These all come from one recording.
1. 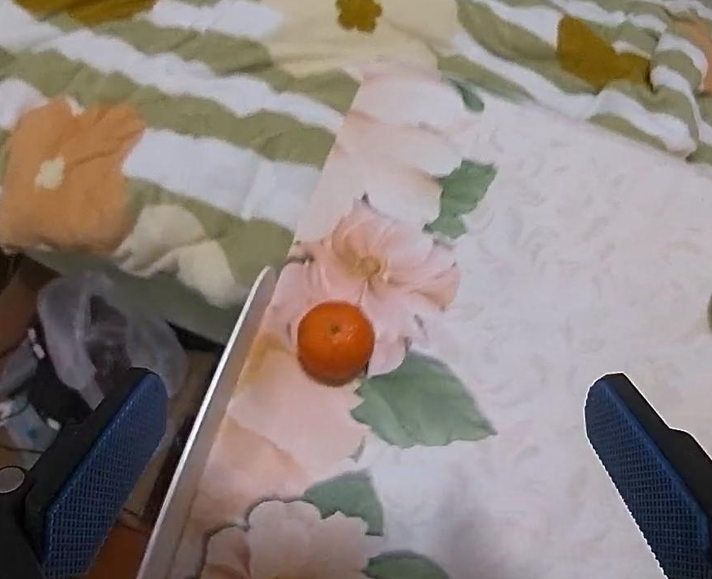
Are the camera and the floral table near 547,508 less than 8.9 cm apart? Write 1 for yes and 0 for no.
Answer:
0
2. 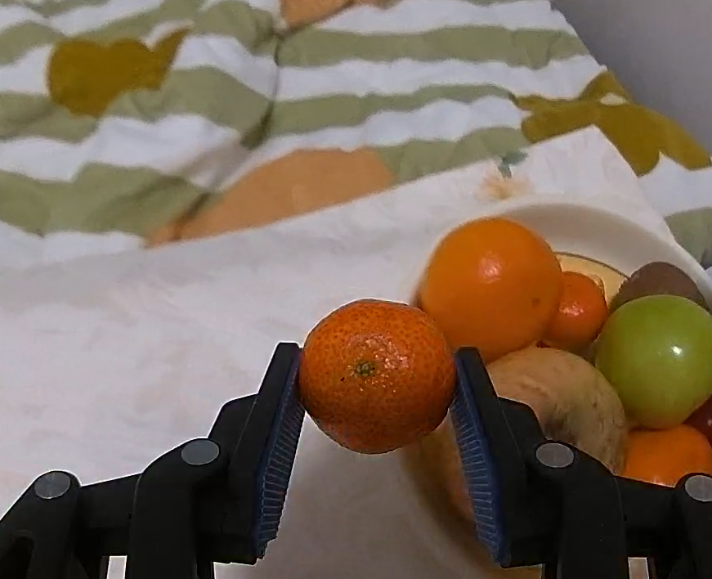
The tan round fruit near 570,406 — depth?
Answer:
15.1 cm
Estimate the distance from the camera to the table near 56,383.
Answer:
19.9 cm
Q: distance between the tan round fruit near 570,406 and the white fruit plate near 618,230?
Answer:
12.9 cm
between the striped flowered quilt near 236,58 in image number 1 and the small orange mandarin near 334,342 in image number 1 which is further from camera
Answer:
the striped flowered quilt
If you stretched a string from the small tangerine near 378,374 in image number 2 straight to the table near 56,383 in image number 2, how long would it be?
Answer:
17.4 cm
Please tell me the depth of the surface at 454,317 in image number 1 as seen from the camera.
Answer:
26.4 cm
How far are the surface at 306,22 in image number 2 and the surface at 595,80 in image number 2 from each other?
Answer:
40.1 cm
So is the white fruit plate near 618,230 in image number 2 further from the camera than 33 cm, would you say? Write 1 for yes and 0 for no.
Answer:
0
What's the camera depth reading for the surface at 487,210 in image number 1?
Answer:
29.6 cm
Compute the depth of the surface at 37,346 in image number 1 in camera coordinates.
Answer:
66.8 cm
